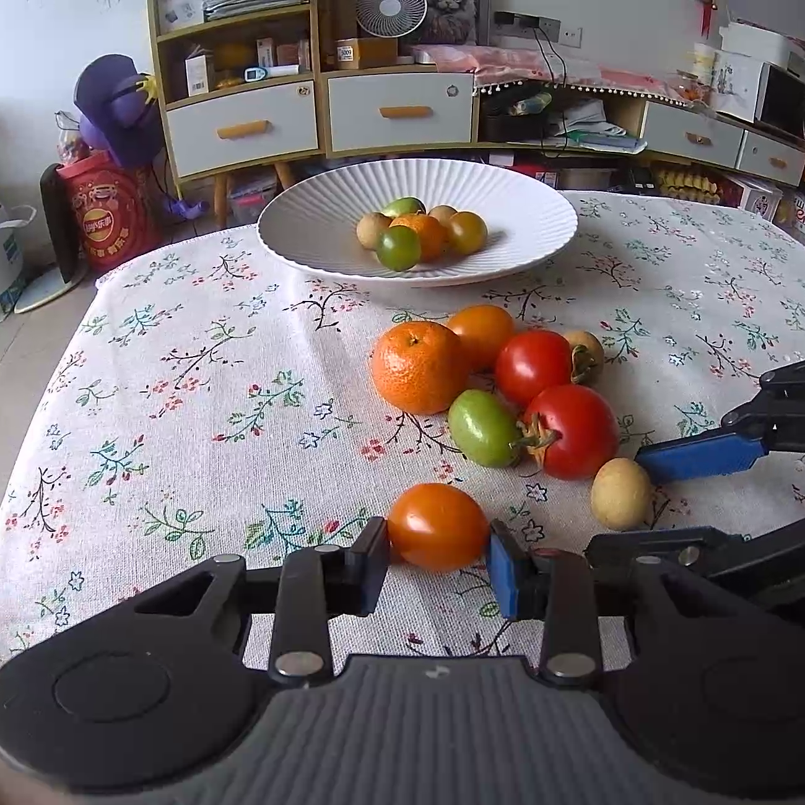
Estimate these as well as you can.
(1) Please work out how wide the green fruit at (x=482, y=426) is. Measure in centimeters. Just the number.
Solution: 3.3
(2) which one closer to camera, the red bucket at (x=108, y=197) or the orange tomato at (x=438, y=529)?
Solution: orange tomato
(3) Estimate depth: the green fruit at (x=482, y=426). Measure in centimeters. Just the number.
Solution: 17.6
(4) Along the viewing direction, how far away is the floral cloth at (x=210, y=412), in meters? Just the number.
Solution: 0.207
